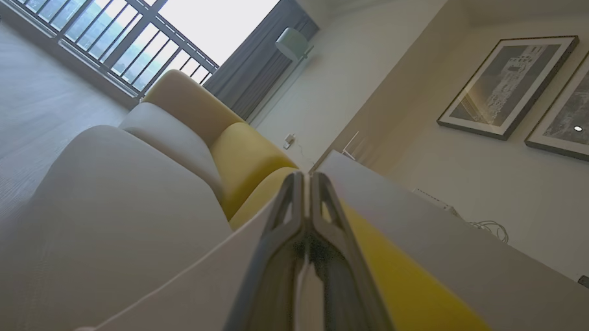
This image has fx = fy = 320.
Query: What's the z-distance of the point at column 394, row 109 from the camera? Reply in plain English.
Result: Roughly 6.6 feet.
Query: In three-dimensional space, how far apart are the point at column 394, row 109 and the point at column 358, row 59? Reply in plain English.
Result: Around 1.9 feet, point to point.
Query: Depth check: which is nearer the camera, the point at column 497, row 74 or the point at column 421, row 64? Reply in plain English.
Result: The point at column 497, row 74, it seems.
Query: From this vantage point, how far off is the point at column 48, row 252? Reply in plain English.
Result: About 1.6 feet.
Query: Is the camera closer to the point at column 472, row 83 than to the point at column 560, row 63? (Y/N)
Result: N.
